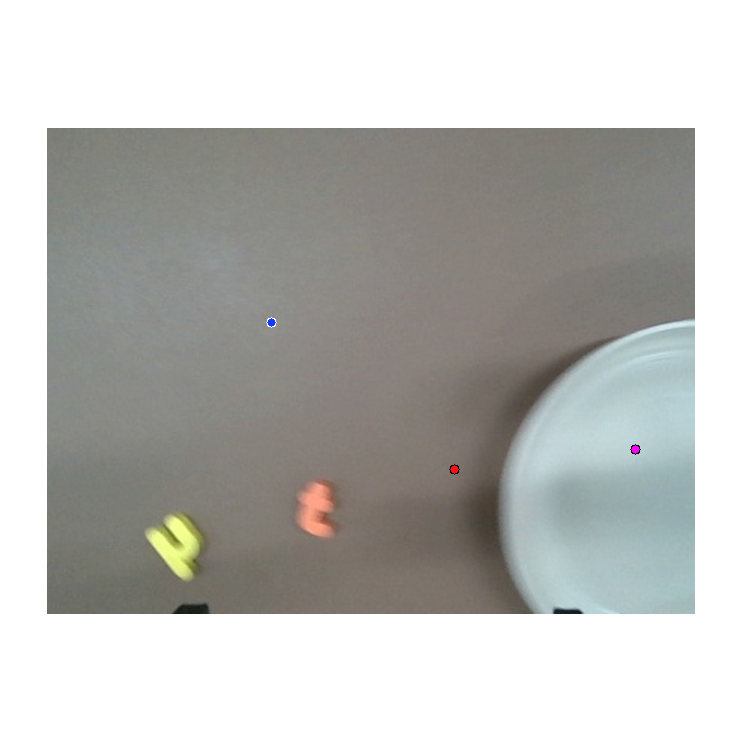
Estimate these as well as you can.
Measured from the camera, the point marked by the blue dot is 328 mm away.
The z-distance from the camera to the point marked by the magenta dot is 306 mm.
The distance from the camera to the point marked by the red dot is 324 mm.
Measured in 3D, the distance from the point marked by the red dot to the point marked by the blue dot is 131 mm.
